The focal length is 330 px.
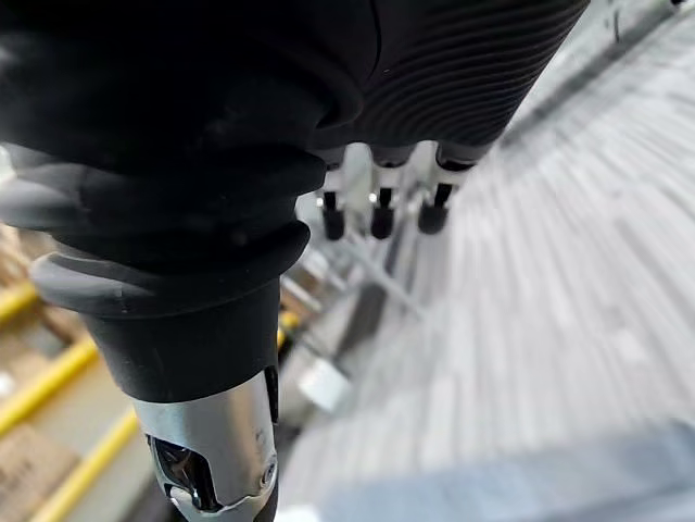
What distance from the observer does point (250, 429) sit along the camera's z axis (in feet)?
0.252

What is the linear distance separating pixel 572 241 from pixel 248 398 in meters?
1.098

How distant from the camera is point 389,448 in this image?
0.940 meters

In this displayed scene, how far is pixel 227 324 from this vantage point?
0.064 m

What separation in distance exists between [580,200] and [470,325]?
509 millimetres

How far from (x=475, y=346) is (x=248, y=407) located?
0.984 meters

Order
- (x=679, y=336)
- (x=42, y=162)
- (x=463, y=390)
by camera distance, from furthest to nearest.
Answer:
(x=463, y=390), (x=679, y=336), (x=42, y=162)

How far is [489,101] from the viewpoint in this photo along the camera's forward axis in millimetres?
80

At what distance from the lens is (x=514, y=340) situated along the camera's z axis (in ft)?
2.832

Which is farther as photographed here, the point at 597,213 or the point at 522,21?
the point at 597,213

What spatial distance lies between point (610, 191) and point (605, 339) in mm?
504

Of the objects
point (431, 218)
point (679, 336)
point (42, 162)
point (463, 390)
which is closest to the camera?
point (42, 162)

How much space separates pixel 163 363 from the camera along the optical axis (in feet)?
0.200

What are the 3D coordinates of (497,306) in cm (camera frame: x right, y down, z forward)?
(47.5, 9.4, 98.2)

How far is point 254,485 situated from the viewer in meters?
0.084

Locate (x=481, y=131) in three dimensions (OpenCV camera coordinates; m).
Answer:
(0.040, -0.040, 0.092)

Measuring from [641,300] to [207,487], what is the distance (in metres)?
0.896

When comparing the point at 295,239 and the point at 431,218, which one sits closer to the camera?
the point at 295,239

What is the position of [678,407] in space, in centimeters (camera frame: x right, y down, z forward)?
(53.5, 20.9, 50.7)

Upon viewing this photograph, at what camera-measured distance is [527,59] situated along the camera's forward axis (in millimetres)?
69

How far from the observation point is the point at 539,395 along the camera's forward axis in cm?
71.6

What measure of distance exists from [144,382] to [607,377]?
0.809 metres

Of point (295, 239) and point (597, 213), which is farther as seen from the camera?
point (597, 213)
